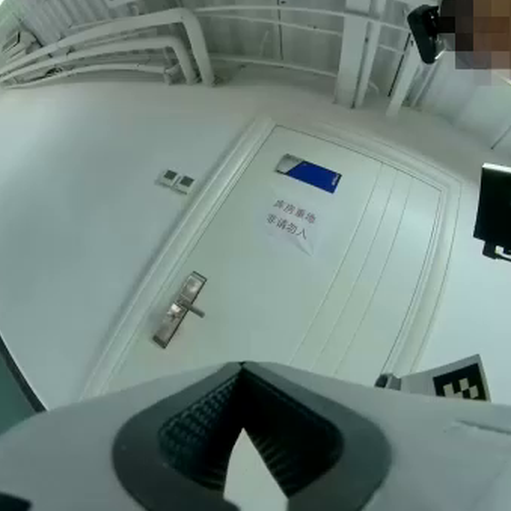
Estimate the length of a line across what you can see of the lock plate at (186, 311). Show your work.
Real span ~ 33.3 cm
Edge pixels: (163, 347), (206, 277)
Apparent span = sqrt((206 - 163)**2 + (347 - 277)**2) = 82 px
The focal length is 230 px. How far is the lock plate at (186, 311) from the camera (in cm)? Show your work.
Distance = focal length * real span / apparent span = 230 * 33.3 / 82 = 93.4 cm
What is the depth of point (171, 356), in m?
0.844
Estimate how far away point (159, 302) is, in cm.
92.0
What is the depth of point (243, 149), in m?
1.056
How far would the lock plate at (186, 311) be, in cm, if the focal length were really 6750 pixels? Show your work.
Distance = focal length * real span / apparent span = 6750 * 33.3 / 82 = 2741.2 cm
